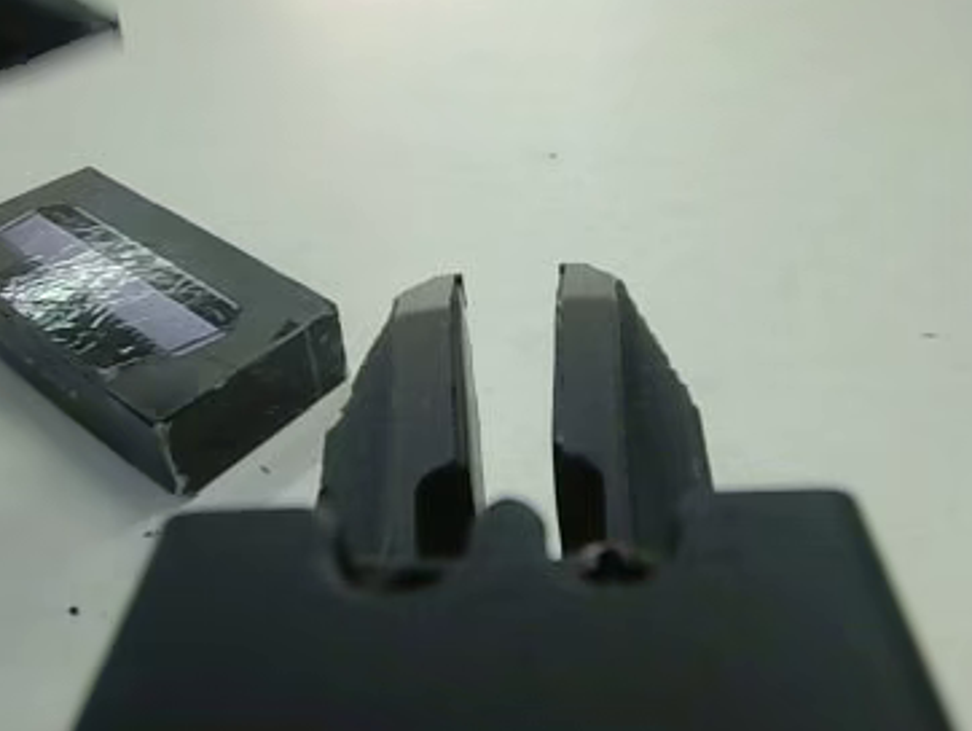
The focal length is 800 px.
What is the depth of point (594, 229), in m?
0.28
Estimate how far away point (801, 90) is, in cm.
37.2
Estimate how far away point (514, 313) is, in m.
0.25
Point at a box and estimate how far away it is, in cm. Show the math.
Position in the image: (167, 339)
Opposite edges: (57, 402), (195, 226)
Size in pixels = √((195 - 57)² + (402 - 226)²) = 224 px
Actual size ≈ 6.1 cm
Depth = focal length · actual size / size in pixels = 800 · 6.1 / 224 = 21.8 cm
